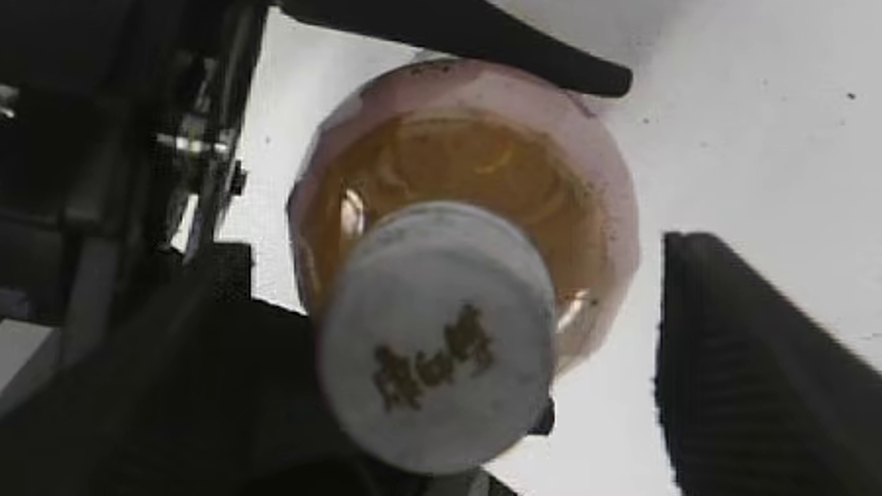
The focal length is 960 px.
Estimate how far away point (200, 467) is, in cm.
9.8
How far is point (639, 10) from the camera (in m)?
0.321
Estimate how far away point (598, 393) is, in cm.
34.0
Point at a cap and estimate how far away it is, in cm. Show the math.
Pixel: (436, 355)
Edge pixels: (436, 202), (436, 473)
Size in the image = 473 - 202 = 271 px
True size ≈ 3.2 cm
Depth = focal length * true size / size in the image = 960 * 3.2 / 271 = 11.3 cm
